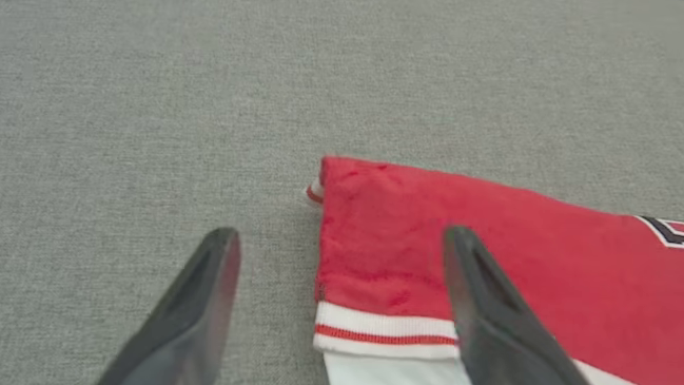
depth at the point at x=471, y=273	9.1 centimetres
depth of the point at x=430, y=226	19.1 centimetres
depth of the garment at x=593, y=300	20.1 centimetres
3D distance between the garment at x=593, y=300 and the point at x=471, y=273	13.5 centimetres
the point at x=661, y=384 to the point at x=437, y=301 dist	8.3 centimetres
the point at x=661, y=384 depth	18.0 centimetres
